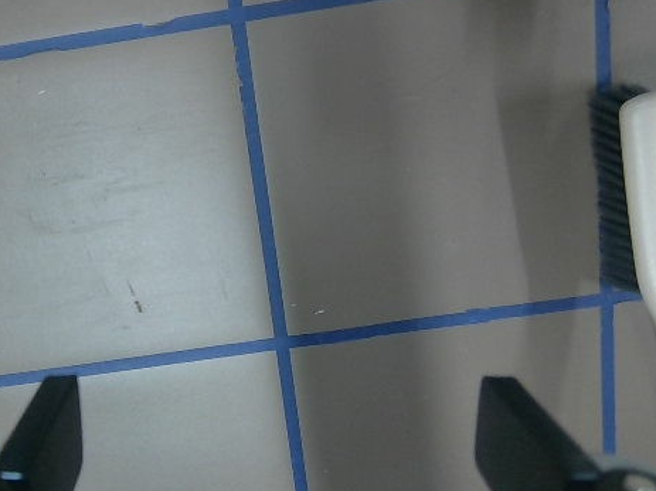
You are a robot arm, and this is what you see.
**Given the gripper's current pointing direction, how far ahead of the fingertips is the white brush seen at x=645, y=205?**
27.0cm

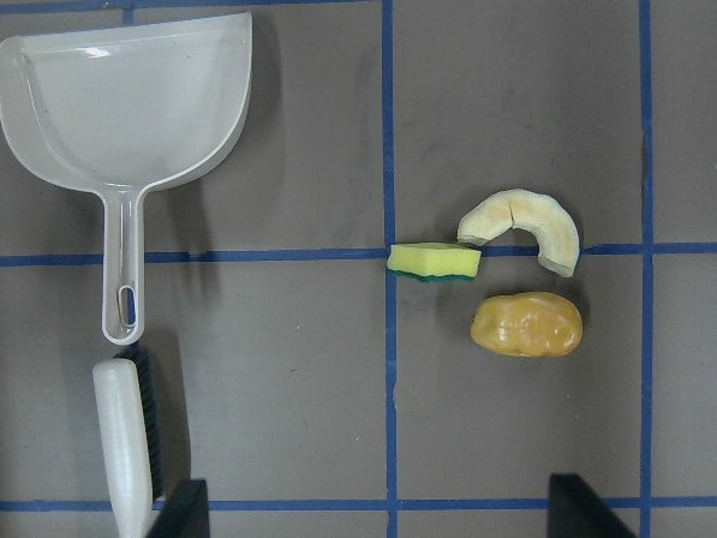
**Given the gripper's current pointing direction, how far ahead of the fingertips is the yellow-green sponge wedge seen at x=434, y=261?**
32.1cm

